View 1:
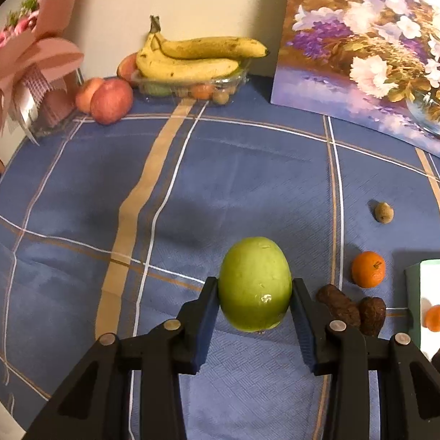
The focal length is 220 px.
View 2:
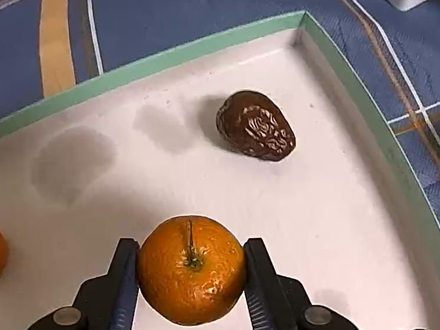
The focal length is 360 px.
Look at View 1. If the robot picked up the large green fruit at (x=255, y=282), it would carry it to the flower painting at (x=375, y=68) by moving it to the right in the frame.
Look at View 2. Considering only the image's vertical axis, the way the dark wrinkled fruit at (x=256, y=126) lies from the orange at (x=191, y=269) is up.
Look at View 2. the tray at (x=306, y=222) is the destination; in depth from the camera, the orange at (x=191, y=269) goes farther
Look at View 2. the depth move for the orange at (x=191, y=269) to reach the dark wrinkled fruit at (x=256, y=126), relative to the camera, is farther
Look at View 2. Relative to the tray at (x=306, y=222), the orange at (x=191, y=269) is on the left in the image.
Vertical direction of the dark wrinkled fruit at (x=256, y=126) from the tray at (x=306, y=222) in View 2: up
